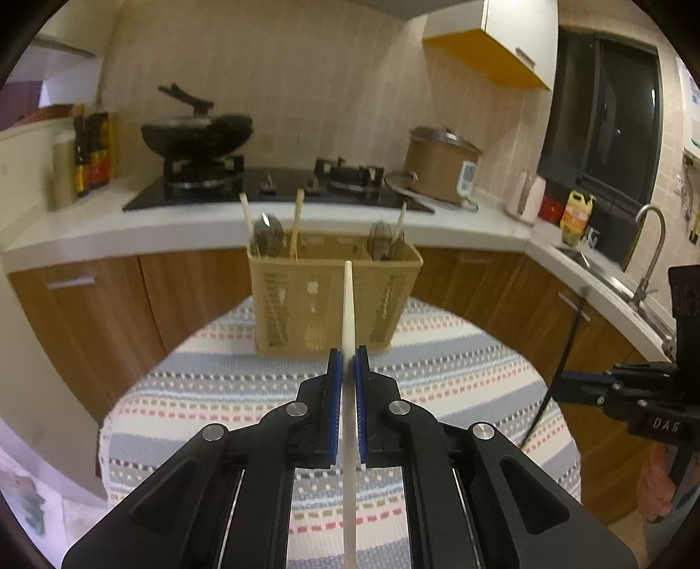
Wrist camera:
**Find which of the brown rice cooker seen at (439, 164) and the pale chopstick seen at (348, 315) lies farther from the camera. Reply in plain English.**
The brown rice cooker.

**Depth to the wok seen at (197, 131), please. (Unit: inches) Reply in plain English.**
Roughly 16.5 inches.

**nearer the camera? the black hob seen at (280, 188) or the white kitchen counter seen at (144, 223)
Reply in plain English.**
That's the white kitchen counter.

**What's the z-distance of the striped cloth seen at (459, 377) from the camera (inches)? Reply in plain English.**
Around 13.7 inches.

**Given 1.8 inches, is the point at (298, 447) nearer the camera than that? (yes/no)**
no

**In the actual world, the black hob seen at (280, 188) is how far from the wok seen at (197, 131) (inches)? Reply in plain English.**
~9.3 inches

